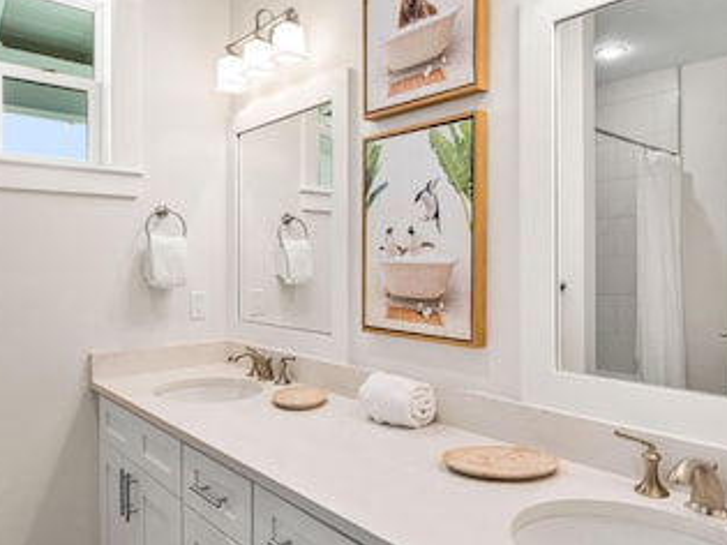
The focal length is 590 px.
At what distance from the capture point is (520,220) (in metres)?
1.40

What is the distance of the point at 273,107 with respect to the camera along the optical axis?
226cm

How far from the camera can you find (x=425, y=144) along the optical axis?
1.63 metres

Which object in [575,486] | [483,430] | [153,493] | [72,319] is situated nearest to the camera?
[575,486]

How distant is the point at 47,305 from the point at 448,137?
1519mm

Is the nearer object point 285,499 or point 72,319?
point 285,499

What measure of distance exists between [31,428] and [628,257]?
1987 millimetres

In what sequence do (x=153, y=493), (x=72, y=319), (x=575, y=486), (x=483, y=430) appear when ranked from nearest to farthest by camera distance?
1. (x=575, y=486)
2. (x=483, y=430)
3. (x=153, y=493)
4. (x=72, y=319)

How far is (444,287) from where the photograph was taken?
1.58 metres

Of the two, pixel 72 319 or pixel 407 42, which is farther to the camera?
pixel 72 319

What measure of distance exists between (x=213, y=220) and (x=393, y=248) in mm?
1071

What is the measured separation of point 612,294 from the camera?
4.16ft

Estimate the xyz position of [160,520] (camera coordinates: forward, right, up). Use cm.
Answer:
(171, -57, -70)

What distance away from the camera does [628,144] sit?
1.26 meters

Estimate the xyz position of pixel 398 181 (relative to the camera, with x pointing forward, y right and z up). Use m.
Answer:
(1.72, 0.11, 0.27)

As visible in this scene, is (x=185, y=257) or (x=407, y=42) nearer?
(x=407, y=42)

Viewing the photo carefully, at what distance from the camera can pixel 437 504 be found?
1061 mm

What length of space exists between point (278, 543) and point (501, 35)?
127 cm

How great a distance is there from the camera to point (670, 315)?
1179 mm

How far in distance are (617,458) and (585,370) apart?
20 centimetres

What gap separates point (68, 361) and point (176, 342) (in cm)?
39

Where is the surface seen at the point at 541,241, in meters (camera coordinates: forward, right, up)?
(1.36, 0.42, 0.07)

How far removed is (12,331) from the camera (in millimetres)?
2055
